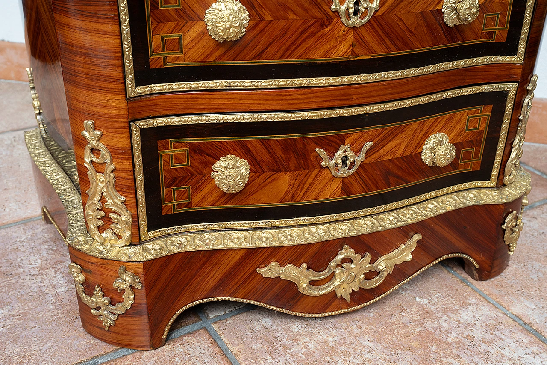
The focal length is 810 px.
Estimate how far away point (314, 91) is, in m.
0.935
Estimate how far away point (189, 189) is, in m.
0.964
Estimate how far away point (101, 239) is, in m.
0.968
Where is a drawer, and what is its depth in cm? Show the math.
Pixel: (307, 158)
Edges: (138, 185), (504, 136)
Apparent span = √((504 - 138)² + (185 - 136)²) = 369 px
Physical span ≈ 44.7 cm
Distance = focal length × physical span / apparent span = 810 × 44.7 / 369 = 98.1 cm
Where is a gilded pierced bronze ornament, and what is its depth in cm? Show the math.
Pixel: (343, 273)
Edges: (260, 273), (410, 258)
Apparent span = √((410 - 260)² + (273 - 258)²) = 151 px
Physical span ≈ 19.3 cm
Distance = focal length × physical span / apparent span = 810 × 19.3 / 151 = 103.5 cm
